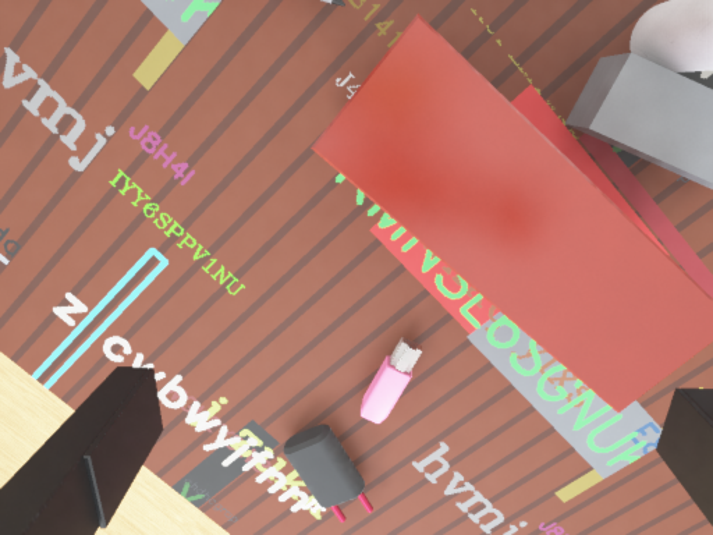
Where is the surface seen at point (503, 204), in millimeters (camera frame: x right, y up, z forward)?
(48, 21, 159)

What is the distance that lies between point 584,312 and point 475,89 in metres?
0.084

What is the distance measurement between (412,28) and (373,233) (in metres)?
0.117

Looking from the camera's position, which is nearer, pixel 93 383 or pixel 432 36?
pixel 432 36

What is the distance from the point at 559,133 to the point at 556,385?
0.443 feet

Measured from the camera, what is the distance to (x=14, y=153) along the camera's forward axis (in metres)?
0.247

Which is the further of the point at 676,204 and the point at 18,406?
the point at 18,406

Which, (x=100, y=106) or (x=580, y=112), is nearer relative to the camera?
(x=580, y=112)

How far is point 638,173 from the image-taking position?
229 millimetres

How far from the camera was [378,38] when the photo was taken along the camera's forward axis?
0.714 feet

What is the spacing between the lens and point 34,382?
3.686 ft

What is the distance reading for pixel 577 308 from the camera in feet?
0.554

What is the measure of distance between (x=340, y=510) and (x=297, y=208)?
187mm

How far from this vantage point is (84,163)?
0.809 ft

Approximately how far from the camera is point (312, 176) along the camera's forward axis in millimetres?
240

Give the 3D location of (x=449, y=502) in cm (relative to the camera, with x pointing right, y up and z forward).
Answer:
(5.7, -14.5, 30.2)

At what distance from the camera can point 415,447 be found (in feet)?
0.951
